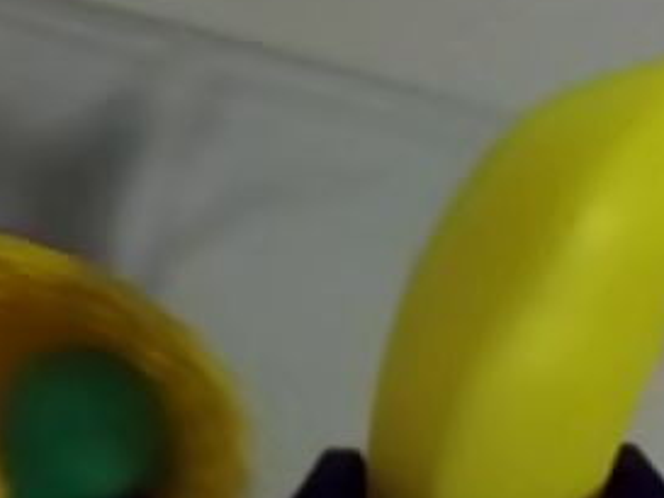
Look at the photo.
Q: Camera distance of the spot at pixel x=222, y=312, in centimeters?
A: around 45 cm
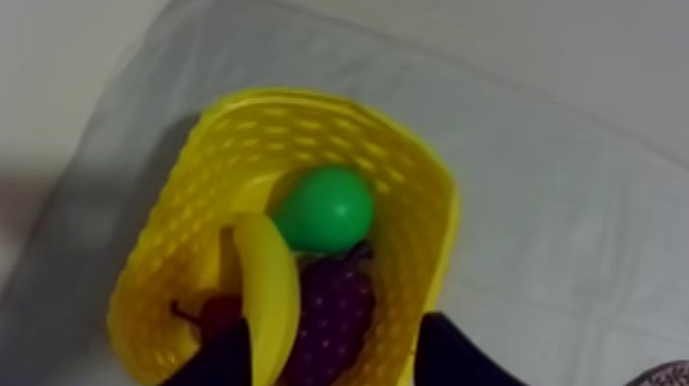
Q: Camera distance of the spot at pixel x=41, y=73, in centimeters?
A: around 33 cm
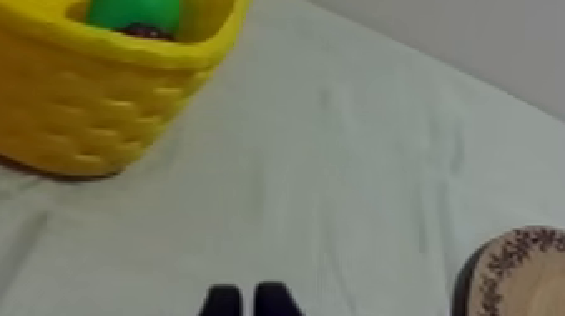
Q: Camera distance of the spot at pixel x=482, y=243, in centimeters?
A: around 45 cm
